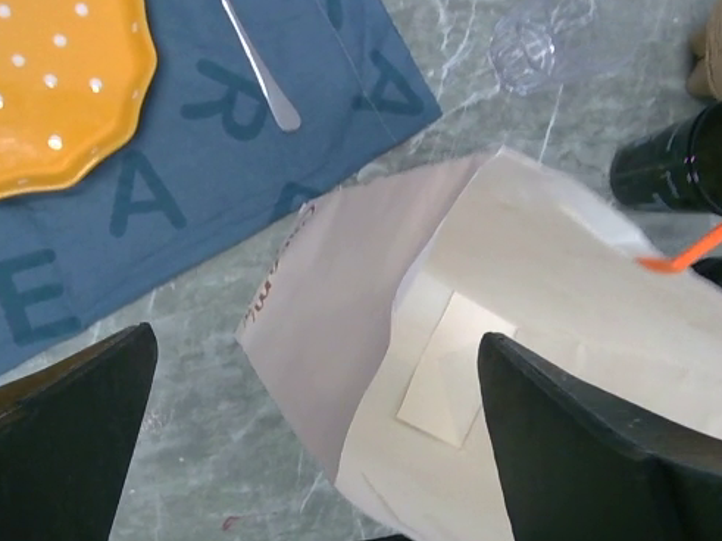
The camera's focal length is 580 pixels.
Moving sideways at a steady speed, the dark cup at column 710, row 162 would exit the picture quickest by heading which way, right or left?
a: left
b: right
b

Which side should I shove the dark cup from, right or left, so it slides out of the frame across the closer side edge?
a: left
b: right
a

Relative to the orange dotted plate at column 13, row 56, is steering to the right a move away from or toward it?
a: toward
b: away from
b

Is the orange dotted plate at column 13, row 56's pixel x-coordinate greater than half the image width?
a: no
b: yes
a

